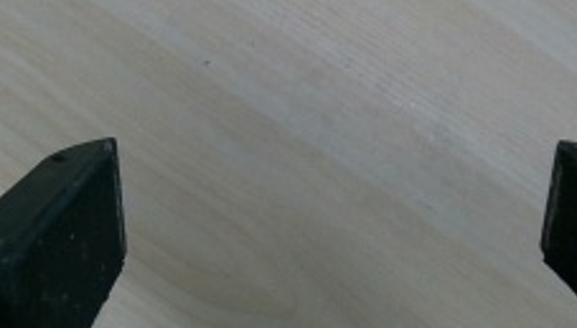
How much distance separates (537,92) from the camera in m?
0.202

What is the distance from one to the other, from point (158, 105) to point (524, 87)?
0.131 metres

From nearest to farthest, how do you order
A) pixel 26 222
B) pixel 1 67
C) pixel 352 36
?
pixel 26 222, pixel 1 67, pixel 352 36

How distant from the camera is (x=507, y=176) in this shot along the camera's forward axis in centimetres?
19.4

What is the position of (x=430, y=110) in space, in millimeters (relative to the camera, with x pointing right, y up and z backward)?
(50, 19, -194)

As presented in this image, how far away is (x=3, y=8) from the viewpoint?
177mm

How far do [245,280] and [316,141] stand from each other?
0.051m

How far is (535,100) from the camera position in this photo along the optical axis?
201 millimetres

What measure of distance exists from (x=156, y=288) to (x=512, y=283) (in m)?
0.117

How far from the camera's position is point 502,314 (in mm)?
185

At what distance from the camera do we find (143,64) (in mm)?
181

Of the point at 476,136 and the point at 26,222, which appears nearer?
the point at 26,222

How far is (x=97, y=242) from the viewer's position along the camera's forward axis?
89 millimetres

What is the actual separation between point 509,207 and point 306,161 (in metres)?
0.073

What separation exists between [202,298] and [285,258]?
0.029 metres

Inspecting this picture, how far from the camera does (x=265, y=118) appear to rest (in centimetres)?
18.4

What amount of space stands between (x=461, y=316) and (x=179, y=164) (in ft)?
0.342

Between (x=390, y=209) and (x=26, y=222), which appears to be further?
(x=390, y=209)

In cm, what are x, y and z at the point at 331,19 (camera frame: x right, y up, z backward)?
(1.5, 5.2, -19.4)

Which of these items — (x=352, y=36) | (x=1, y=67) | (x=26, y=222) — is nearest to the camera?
(x=26, y=222)

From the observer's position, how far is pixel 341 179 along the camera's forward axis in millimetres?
185

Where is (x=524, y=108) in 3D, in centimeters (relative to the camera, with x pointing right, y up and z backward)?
(8.6, 2.0, -20.0)
